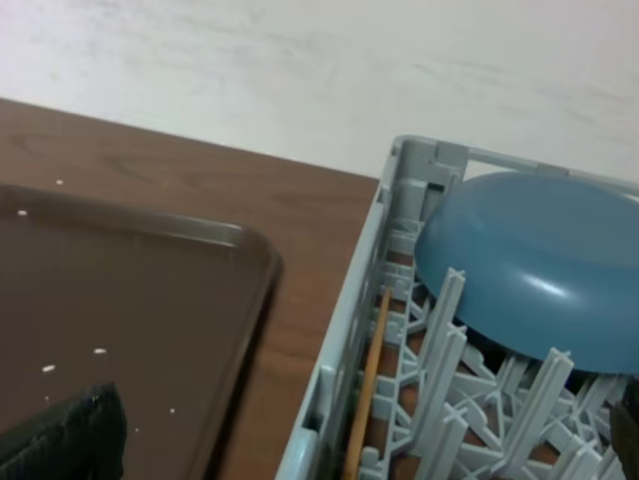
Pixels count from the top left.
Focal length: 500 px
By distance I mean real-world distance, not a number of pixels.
Query: Between the spot at (358, 342) and the spot at (98, 144), how far is it? Reply in plain English.
Result: They're about 44 centimetres apart.
Query: How far do you reckon the spot at (342, 106) is from the spot at (568, 127)? Reply in plain English.
Result: They're about 26 centimetres apart.
Query: Looking at this photo, is the spot at (98, 144) farther from the camera than the spot at (627, 291)?
Result: yes
Query: Is the spot at (477, 395) or is the spot at (279, 76) the farther one from the camera? Reply in plain English.
Result: Farther: the spot at (279, 76)
Query: I'd like the distance from the camera to the spot at (342, 106). Reply in plain English.
Result: Estimated at 58 centimetres.
